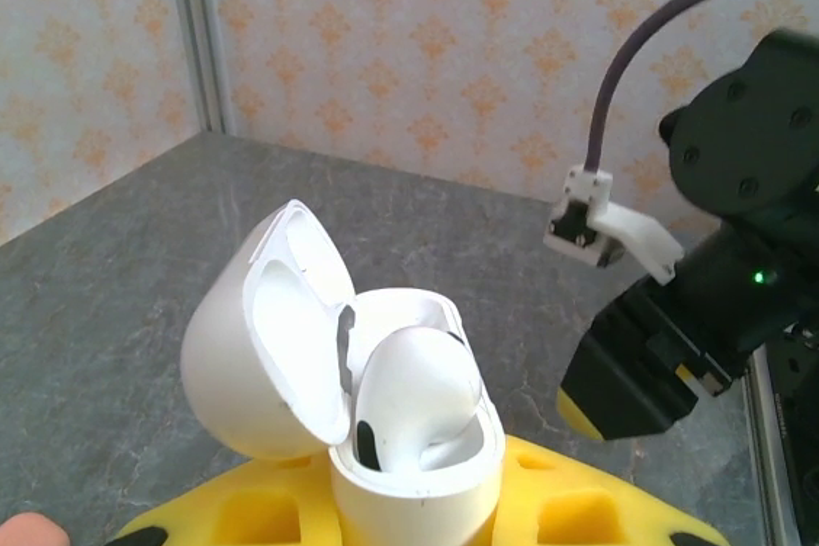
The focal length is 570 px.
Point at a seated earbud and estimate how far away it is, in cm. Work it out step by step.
Position in the image: (420, 391)
Endpoints: (359, 386), (472, 417)
Size in the image = sqrt((472 - 359)**2 + (417 - 386)**2) = 117 px
Actual size ~ 1.4 cm
Distance = focal length * actual size / size in the image = 570 * 1.4 / 117 = 6.8 cm
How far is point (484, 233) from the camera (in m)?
0.629
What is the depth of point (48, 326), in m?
0.486
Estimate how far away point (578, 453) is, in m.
0.398
